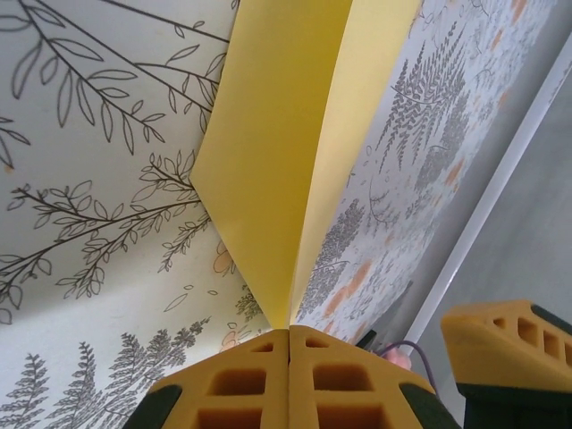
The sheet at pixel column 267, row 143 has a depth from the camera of 0.086 m.
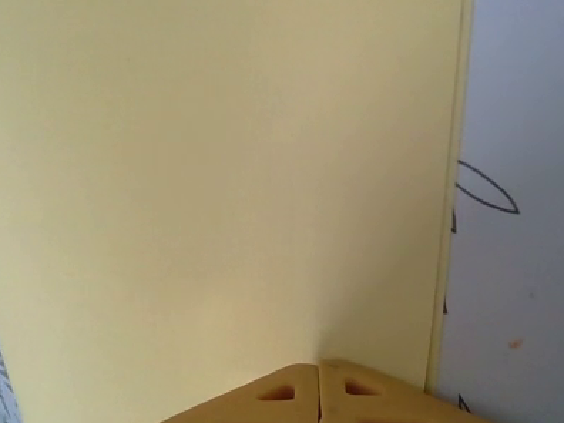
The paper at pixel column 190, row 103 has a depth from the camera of 0.091 m.
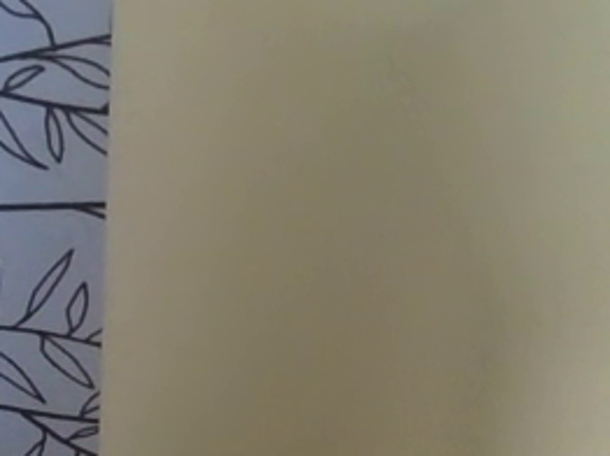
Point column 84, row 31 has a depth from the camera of 0.070 m.
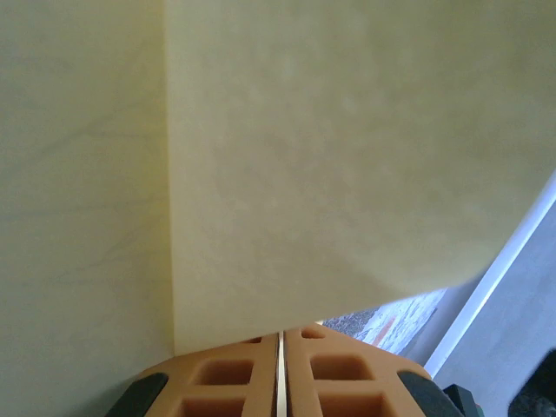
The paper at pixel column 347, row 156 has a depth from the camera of 0.072 m.
